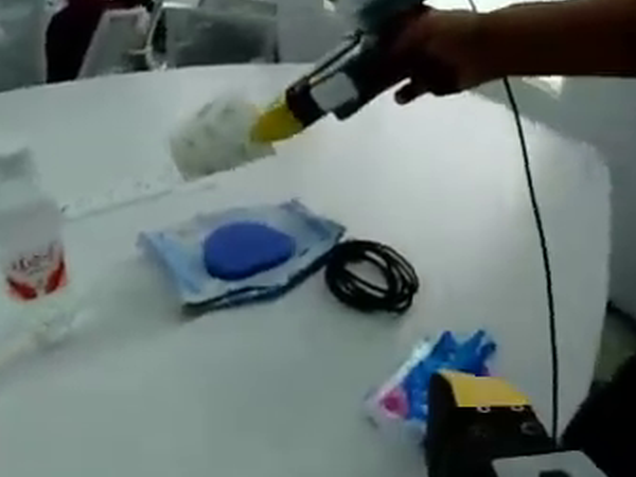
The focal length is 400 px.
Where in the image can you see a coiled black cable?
(371, 275)

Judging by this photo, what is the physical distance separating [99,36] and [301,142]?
3.754ft

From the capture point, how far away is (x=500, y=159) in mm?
907

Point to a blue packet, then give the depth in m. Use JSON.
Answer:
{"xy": [243, 254], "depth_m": 0.422}

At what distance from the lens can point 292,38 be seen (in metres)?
3.143

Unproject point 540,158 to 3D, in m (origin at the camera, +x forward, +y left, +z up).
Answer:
(1.017, -0.657, 0.200)

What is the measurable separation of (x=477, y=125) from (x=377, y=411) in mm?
1018

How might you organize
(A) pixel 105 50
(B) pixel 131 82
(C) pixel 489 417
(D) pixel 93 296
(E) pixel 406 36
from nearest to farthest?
(C) pixel 489 417 < (E) pixel 406 36 < (D) pixel 93 296 < (B) pixel 131 82 < (A) pixel 105 50

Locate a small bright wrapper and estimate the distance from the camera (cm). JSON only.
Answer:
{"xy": [415, 387], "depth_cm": 34.4}

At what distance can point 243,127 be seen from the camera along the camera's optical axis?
325mm

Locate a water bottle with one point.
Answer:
(25, 226)

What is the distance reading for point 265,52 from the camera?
1.523 m

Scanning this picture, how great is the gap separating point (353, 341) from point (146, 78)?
88.0 centimetres

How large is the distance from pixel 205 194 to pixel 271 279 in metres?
0.187

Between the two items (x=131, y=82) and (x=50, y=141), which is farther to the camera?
(x=131, y=82)

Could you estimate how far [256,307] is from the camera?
385 mm

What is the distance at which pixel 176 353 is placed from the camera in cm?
31.9

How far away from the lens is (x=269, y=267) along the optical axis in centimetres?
42.4

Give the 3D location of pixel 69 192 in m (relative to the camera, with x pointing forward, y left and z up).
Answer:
(0.457, 0.328, 0.056)

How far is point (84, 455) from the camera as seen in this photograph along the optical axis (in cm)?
22.1

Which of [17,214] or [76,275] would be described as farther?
[76,275]
